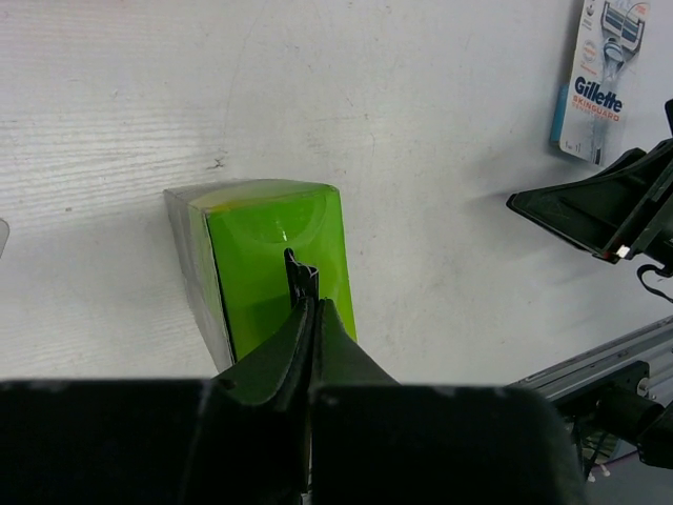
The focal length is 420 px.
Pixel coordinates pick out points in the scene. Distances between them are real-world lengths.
* **the spot at (x=141, y=149)–the spot at (x=483, y=279) distance:** 0.35 metres.
* **the spot at (x=248, y=324)–the spot at (x=35, y=243) distance:** 0.20 metres.
* **the spot at (x=97, y=95)–the spot at (x=389, y=420) distance:** 0.33 metres.
* **measured depth of the spot at (x=248, y=324):** 0.18 metres.
